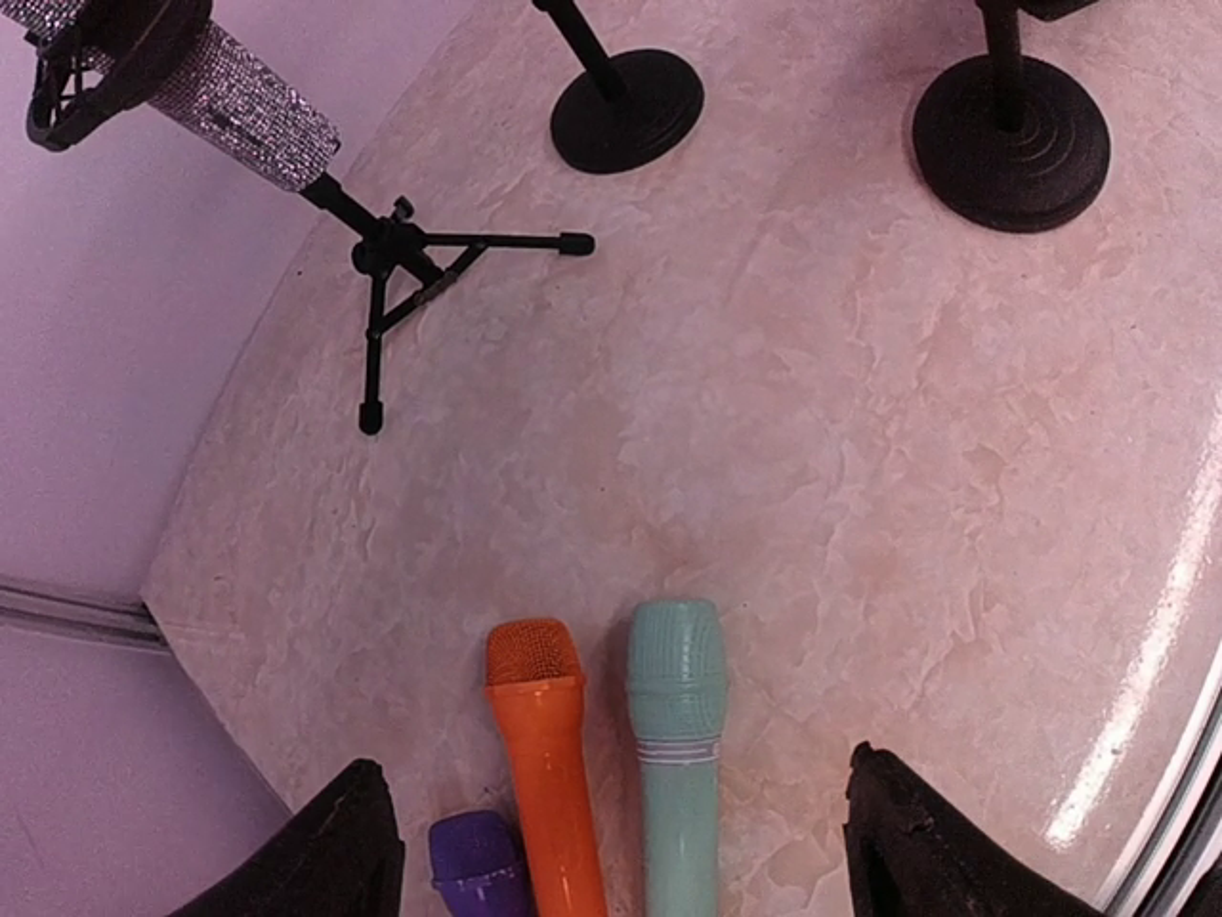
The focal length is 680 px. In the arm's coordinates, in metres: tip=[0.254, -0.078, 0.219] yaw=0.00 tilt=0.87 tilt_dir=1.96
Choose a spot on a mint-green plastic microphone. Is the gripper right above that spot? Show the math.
Mint-green plastic microphone: pixel (676, 650)
Where the gripper would land: (818, 712)
Gap right in the image ≈ -0.052 m
Gap up in the image ≈ 0.031 m
Image right, in the arm's axes = (cos(yaw), sin(yaw)) = (cos(0.00), sin(0.00)) = (1.000, 0.000)
Image up, in the arm's axes = (-sin(yaw), cos(yaw)) = (0.000, 1.000)
Move = gap right × image right + gap up × image up = -0.052 × (1.000, 0.000) + 0.031 × (0.000, 1.000) = (-0.052, 0.031) m
Target = tip + move = (0.254, -0.078) + (-0.052, 0.031) = (0.202, -0.047) m
Distance to move = √((-0.052)² + 0.031²) = 0.061 m
Lined up (within 0.02 m)? 0.061 ≥ 0.02, so no
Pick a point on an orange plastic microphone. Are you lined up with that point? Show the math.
Orange plastic microphone: pixel (537, 682)
Where the gripper would land: (818, 712)
Gap right in the image ≈ -0.116 m
Gap up in the image ≈ 0.018 m
Image right, in the arm's axes = (cos(yaw), sin(yaw)) = (cos(0.00), sin(0.00)) = (1.000, 0.000)
Image up, in the arm's axes = (-sin(yaw), cos(yaw)) = (0.000, 1.000)
Move = gap right × image right + gap up × image up = -0.116 × (1.000, 0.000) + 0.018 × (0.000, 1.000) = (-0.116, 0.018) m
Target = tip + move = (0.254, -0.078) + (-0.116, 0.018) = (0.138, -0.060) m
Distance to move = √((-0.116)² + 0.018²) = 0.117 m
Lined up (within 0.02 m)? 0.117 ≥ 0.02, so no
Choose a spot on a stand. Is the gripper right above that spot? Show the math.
Stand: pixel (625, 113)
Where the gripper would land: (818, 712)
Gap right in the image ≈ -0.074 m
Gap up in the image ≈ 0.364 m
Image right, in the arm's axes = (cos(yaw), sin(yaw)) = (cos(0.00), sin(0.00)) = (1.000, 0.000)
Image up, in the arm's axes = (-sin(yaw), cos(yaw)) = (0.000, 1.000)
Move = gap right × image right + gap up × image up = -0.074 × (1.000, 0.000) + 0.364 × (0.000, 1.000) = (-0.074, 0.364) m
Target = tip + move = (0.254, -0.078) + (-0.074, 0.364) = (0.180, 0.286) m
Distance to move = √((-0.074)² + 0.364²) = 0.371 m
Lined up (within 0.02 m)? 0.371 ≥ 0.02, so no
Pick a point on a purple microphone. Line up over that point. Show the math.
Purple microphone: pixel (472, 849)
Where the gripper would land: (818, 712)
Gap right in the image ≈ -0.159 m
Gap up in the image ≈ -0.066 m
Image right, in the arm's axes = (cos(yaw), sin(yaw)) = (cos(0.00), sin(0.00)) = (1.000, 0.000)
Image up, in the arm's axes = (-sin(yaw), cos(yaw)) = (0.000, 1.000)
Move = gap right × image right + gap up × image up = -0.159 × (1.000, 0.000) + (-0.066) × (0.000, 1.000) = (-0.159, -0.066) m
Target = tip + move = (0.254, -0.078) + (-0.159, -0.066) = (0.095, -0.144) m
Distance to move = √((-0.159)² + (-0.066)²) = 0.172 m
Already lined up (within 0.02 m)? 0.172 ≥ 0.02, so no
